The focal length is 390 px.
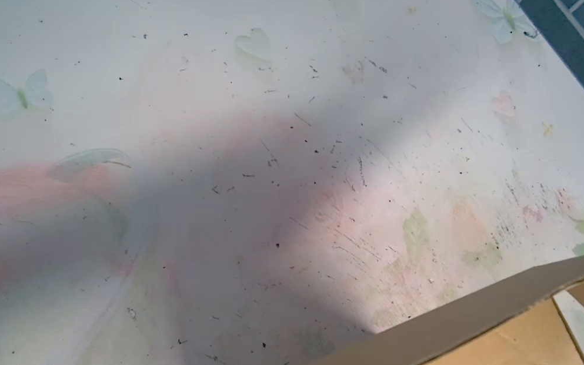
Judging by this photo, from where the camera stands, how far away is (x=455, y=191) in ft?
1.292

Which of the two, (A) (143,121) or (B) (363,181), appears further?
(B) (363,181)

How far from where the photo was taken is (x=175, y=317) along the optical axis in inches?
10.21

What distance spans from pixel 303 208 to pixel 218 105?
0.349ft

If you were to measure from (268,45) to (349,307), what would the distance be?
0.771 ft

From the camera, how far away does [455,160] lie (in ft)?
1.353

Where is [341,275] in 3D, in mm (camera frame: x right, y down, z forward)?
(41, 72, 314)

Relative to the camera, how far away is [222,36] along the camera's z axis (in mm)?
378

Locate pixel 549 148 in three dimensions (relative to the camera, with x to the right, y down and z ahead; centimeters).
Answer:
(30.0, -3.3, 47.2)

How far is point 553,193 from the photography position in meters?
0.444

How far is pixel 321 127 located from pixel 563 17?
45.6 cm

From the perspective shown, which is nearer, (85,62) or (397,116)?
(85,62)

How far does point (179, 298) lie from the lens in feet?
0.872

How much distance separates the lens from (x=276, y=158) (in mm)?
341

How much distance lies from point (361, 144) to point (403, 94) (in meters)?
0.084

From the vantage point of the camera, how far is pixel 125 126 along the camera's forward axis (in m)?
0.310

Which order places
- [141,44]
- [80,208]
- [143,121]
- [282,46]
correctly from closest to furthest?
[80,208] < [143,121] < [141,44] < [282,46]

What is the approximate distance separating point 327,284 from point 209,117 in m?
0.159

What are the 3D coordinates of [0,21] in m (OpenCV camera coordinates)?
(-0.211, -0.106, 0.315)

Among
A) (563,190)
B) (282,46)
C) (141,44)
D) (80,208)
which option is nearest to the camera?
(80,208)

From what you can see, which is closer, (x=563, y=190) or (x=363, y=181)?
(x=363, y=181)

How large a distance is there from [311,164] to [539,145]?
295 millimetres

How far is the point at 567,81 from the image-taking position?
541 millimetres
